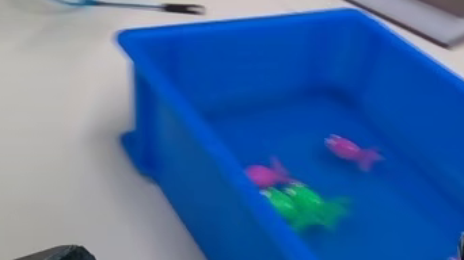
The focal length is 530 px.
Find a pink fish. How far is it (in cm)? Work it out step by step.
Pixel: (341, 148)
Opposite edges: (326, 145), (375, 161)
Span in the image = √((375 − 326)² + (161 − 145)²) = 52 px
True span ≈ 3.5 cm
Depth = focal length × true span / span in the image = 530 × 3.5 / 52 = 35.7 cm
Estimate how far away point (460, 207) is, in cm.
34.0
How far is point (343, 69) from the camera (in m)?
0.389
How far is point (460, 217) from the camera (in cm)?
33.4
